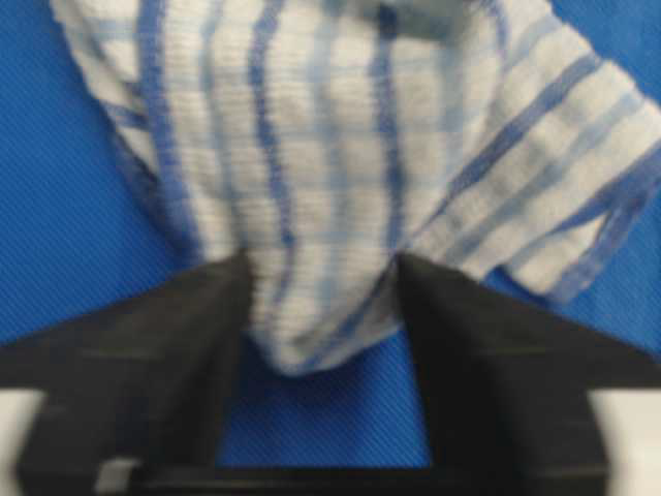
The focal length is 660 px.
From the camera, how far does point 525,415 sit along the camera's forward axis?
9.1cm

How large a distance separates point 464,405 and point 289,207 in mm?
63

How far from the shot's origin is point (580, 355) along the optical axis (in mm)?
93

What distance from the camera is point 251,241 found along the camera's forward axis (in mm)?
152

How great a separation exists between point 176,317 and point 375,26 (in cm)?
8.3

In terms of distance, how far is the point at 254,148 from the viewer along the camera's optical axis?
0.149 meters

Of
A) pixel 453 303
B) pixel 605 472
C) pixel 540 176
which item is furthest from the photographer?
pixel 540 176

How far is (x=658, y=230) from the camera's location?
183mm

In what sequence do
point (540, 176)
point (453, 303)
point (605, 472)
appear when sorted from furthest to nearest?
point (540, 176) → point (453, 303) → point (605, 472)

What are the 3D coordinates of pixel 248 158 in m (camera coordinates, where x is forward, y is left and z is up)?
(0.149, 0.016, 0.019)

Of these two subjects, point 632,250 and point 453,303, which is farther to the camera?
point 632,250

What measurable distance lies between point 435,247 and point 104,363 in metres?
0.105

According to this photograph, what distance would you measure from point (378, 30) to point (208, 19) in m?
0.039

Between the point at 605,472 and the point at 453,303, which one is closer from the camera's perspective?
the point at 605,472

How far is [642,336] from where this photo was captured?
0.593 ft

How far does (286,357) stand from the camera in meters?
0.156

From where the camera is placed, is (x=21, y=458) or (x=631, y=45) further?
(x=631, y=45)

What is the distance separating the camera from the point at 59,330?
10.5 cm

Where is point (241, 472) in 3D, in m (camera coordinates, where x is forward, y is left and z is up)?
(0.089, 0.011, -0.031)

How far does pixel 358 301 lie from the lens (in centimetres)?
15.4

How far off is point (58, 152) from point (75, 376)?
0.099 meters

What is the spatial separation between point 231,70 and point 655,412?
108 mm

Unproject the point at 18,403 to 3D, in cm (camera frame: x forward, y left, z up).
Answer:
(9.0, 4.1, -2.2)
